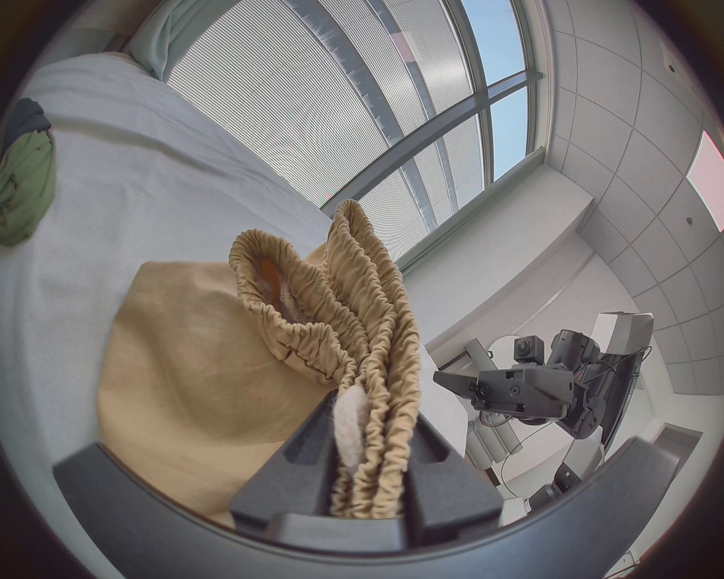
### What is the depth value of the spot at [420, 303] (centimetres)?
approx. 199.4 centimetres

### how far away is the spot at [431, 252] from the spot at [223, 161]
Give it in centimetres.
approx. 195.9 centimetres

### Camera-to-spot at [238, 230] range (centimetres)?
approx. 31.4 centimetres

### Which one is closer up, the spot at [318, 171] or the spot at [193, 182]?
the spot at [193, 182]

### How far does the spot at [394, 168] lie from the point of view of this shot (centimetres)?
approx. 123.3 centimetres

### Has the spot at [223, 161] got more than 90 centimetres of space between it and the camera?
no

